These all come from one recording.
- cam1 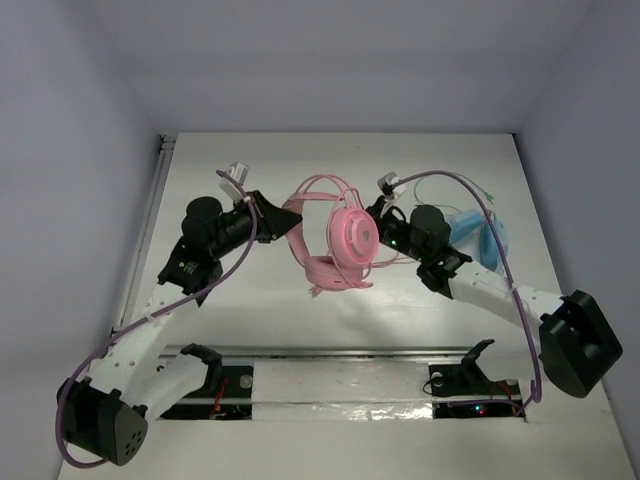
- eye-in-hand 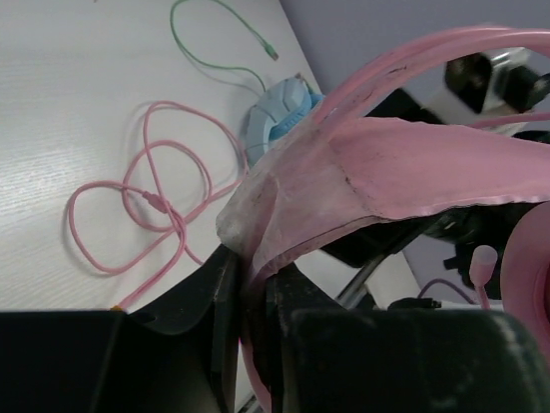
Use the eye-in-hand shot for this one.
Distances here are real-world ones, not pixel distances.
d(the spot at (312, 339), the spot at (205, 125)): 52.2 cm
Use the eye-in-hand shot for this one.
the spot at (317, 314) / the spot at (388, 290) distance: 77.7 cm
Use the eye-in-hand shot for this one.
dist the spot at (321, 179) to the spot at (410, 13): 72.2 cm
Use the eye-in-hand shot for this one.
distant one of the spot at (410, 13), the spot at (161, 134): The spot at (410, 13)
